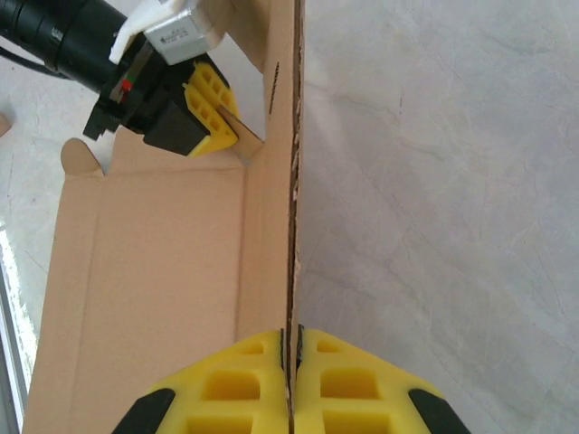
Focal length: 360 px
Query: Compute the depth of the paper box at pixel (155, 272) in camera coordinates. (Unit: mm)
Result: Approximately 325 mm.
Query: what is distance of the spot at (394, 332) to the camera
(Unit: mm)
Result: Depth: 294 mm.
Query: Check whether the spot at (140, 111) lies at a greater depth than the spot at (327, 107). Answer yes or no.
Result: No.
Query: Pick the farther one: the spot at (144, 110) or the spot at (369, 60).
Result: The spot at (369, 60) sits farther back.
